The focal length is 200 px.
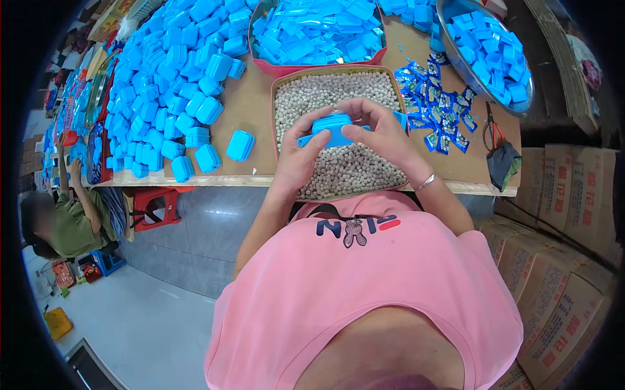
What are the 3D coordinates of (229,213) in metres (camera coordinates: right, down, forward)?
(-0.631, 0.108, 1.209)

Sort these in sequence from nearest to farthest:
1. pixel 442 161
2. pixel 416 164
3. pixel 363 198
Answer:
1. pixel 416 164
2. pixel 363 198
3. pixel 442 161

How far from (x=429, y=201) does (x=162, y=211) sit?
1802 mm

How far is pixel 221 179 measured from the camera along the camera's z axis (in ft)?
1.441

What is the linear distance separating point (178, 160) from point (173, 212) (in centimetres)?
101.9

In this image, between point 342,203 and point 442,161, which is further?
point 442,161

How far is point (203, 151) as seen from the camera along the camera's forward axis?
1.234ft

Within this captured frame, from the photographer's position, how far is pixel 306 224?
0.264m

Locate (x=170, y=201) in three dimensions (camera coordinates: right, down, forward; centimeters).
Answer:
(-105.1, 2.7, 106.3)

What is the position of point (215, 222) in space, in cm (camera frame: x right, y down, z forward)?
(-76.6, 17.6, 124.6)

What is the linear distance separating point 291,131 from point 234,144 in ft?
0.534

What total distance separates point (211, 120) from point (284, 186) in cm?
27.1

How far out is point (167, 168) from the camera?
0.423 meters

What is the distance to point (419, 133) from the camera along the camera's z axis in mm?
389

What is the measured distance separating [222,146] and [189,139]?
0.281 ft

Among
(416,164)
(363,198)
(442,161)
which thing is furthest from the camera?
(442,161)

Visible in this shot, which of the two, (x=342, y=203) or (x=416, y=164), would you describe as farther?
(x=342, y=203)

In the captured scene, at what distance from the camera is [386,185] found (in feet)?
1.227

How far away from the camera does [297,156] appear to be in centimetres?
27.9

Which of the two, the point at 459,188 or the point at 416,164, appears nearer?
the point at 416,164

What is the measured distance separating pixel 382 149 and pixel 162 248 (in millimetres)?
1893

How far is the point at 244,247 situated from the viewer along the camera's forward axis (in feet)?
1.146

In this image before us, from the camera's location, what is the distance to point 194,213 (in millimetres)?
1231
